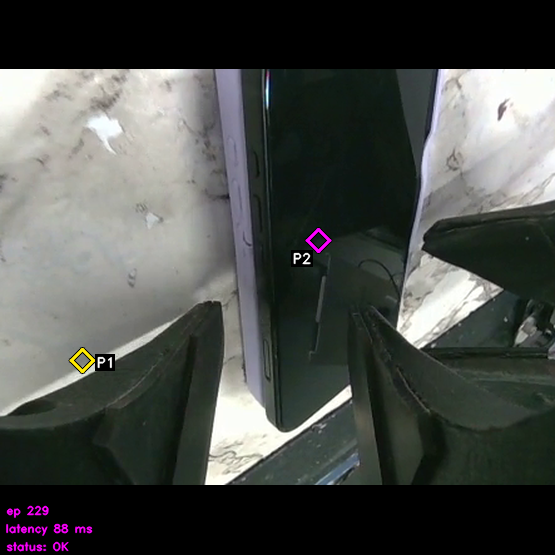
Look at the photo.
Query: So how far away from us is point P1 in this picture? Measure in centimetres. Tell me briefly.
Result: The depth is 14.3 centimeters.
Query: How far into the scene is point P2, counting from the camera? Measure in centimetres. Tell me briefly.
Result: The camera is 14.5 centimeters from point P2.
